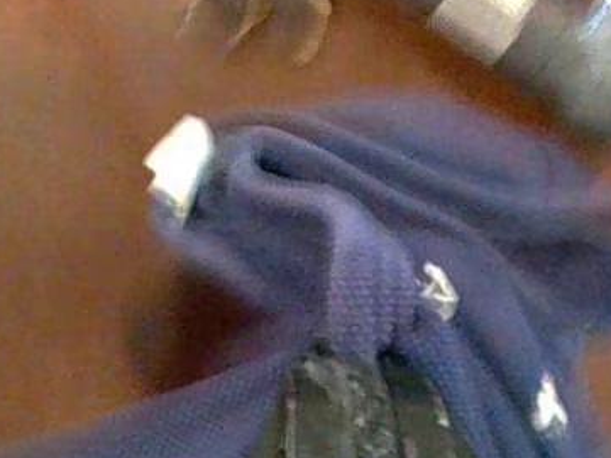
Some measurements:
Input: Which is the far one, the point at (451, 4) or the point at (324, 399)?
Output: Of the point at (451, 4) and the point at (324, 399), the more distant from the viewpoint is the point at (451, 4).
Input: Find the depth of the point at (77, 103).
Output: The range from the camera to the point at (77, 103) is 27.6 centimeters.
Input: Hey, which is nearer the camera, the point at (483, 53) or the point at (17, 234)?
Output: Of the point at (17, 234) and the point at (483, 53), the one nearer the lens is the point at (17, 234).
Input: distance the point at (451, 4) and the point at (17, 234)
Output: The distance of the point at (451, 4) from the point at (17, 234) is about 25.3 centimeters.
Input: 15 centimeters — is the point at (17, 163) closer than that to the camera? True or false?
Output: False
